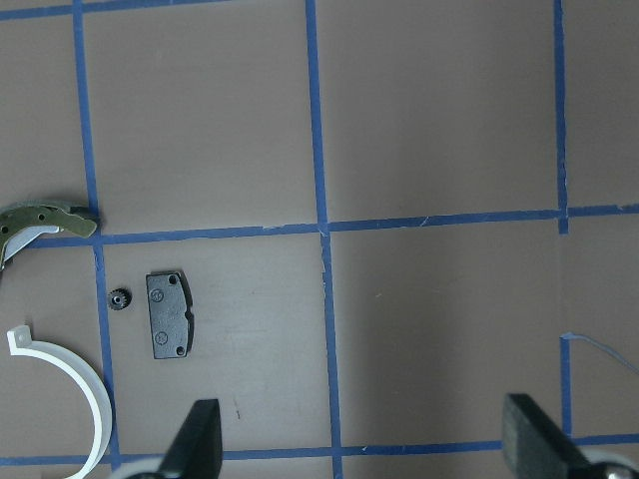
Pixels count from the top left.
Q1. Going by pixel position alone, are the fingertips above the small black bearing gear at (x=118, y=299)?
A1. No.

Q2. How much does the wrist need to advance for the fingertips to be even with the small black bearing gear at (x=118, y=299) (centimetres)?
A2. Still 32.1 centimetres.

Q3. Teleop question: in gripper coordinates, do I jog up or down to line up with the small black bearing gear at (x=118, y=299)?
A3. The gripper should go down.

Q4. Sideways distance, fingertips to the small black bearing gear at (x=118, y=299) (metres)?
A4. I'd say 0.229 metres left.

